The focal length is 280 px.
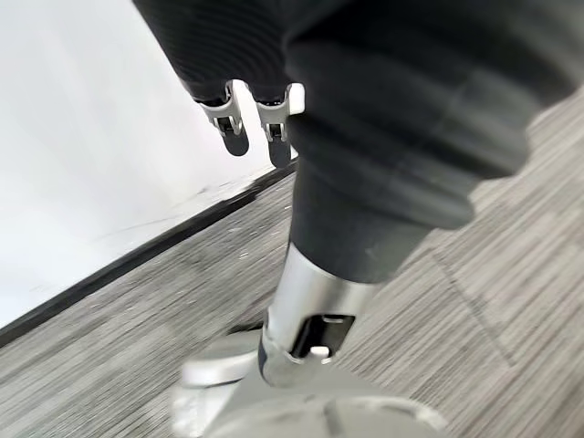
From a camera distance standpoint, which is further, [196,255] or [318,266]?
[196,255]

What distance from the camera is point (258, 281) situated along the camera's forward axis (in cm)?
58.5

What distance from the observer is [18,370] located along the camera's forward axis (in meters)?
0.48

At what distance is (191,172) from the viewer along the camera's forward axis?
0.40 meters

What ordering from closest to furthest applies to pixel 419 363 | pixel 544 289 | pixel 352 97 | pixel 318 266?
1. pixel 352 97
2. pixel 318 266
3. pixel 419 363
4. pixel 544 289

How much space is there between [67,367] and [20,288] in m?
0.19

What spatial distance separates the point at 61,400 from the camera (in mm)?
481

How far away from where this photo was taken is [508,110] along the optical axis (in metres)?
0.05

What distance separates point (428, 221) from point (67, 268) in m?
0.52

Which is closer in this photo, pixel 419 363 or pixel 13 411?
pixel 13 411

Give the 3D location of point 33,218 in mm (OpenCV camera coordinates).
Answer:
(-264, -16, 283)

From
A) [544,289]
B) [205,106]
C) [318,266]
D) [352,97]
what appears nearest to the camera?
[352,97]

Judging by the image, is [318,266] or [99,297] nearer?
[318,266]

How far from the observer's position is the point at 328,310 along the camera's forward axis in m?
0.08

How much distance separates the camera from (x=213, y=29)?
0.223 ft

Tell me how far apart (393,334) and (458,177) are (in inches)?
24.78

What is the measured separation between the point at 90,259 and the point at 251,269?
0.27m

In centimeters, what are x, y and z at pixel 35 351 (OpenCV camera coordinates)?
(-45.4, 20.1, 48.7)

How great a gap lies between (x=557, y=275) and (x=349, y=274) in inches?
36.91

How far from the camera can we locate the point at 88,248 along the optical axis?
0.41 m

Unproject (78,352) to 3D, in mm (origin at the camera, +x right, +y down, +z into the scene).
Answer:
(-388, 207, 500)

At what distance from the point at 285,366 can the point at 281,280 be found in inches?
1.30

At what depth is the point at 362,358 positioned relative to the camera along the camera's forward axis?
0.60 meters
